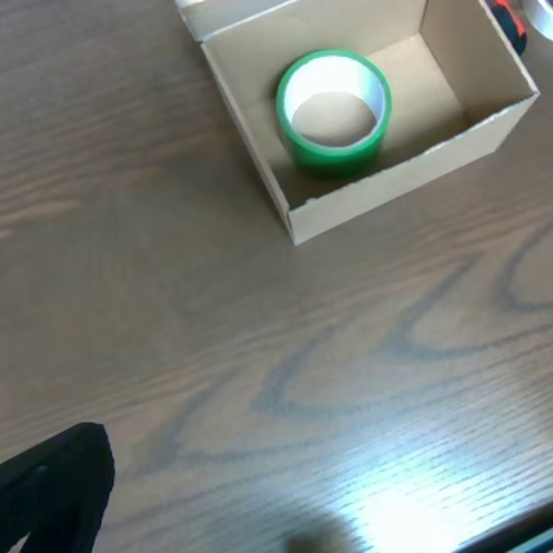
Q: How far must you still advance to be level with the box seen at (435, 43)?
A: Along the gripper's pointing direction, the box seen at (435, 43) lies ahead of the fingertips by 15.9 in.
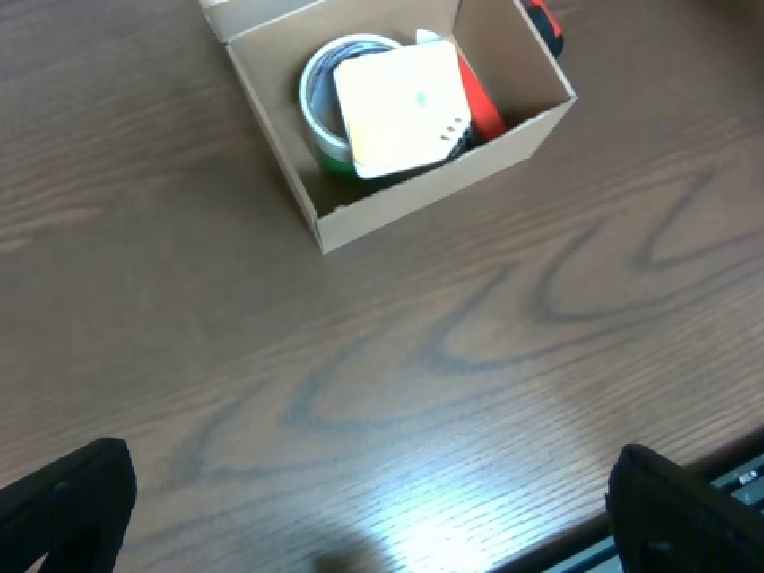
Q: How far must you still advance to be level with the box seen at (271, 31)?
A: Along the gripper's pointing direction, the box seen at (271, 31) lies ahead of the fingertips by 12.5 in.
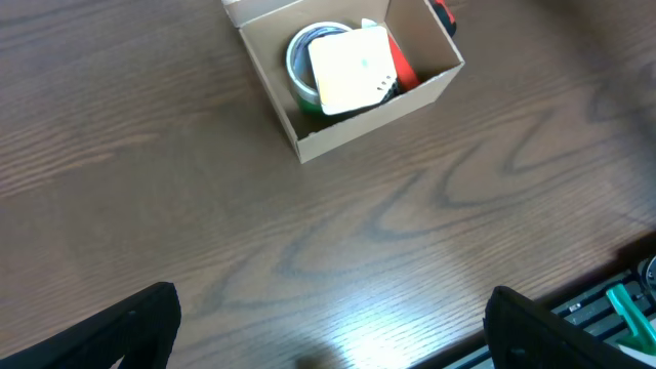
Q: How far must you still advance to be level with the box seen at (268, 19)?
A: Along the gripper's pointing direction, the box seen at (268, 19) lies ahead of the fingertips by 12.5 in.
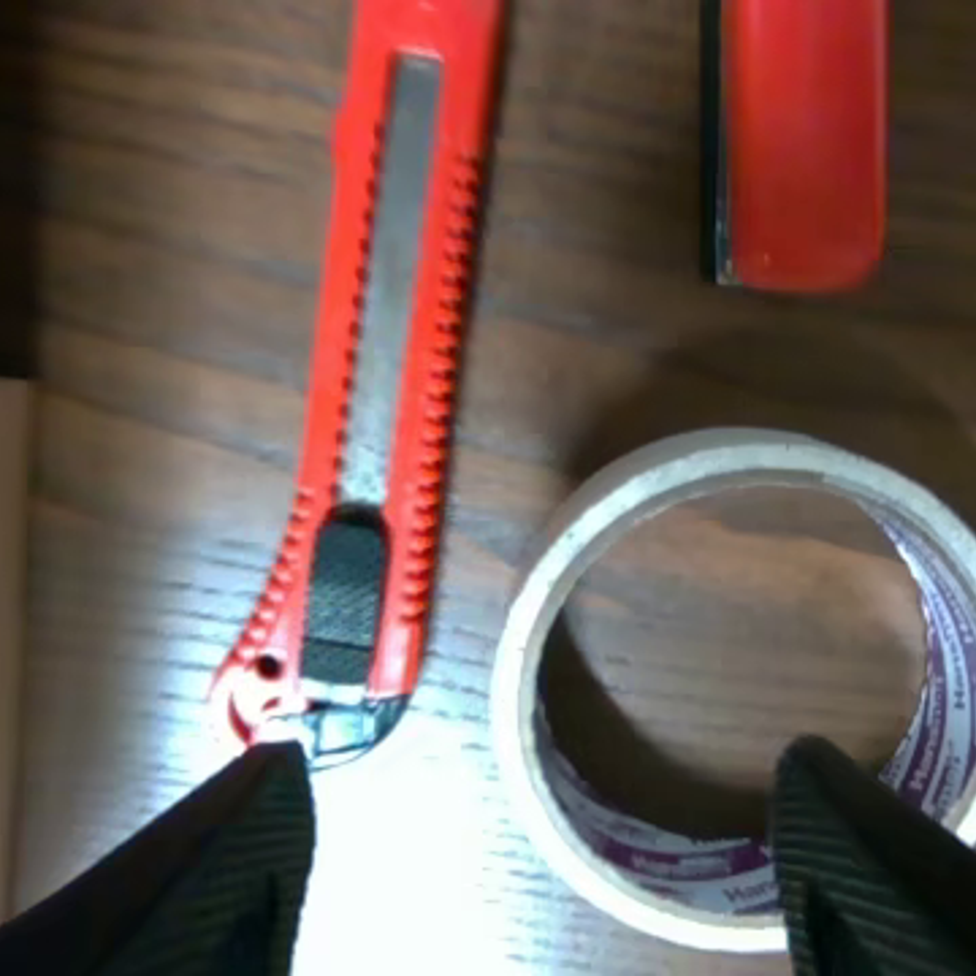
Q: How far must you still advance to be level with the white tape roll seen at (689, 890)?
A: Along the gripper's pointing direction, the white tape roll seen at (689, 890) lies ahead of the fingertips by 1.7 in.
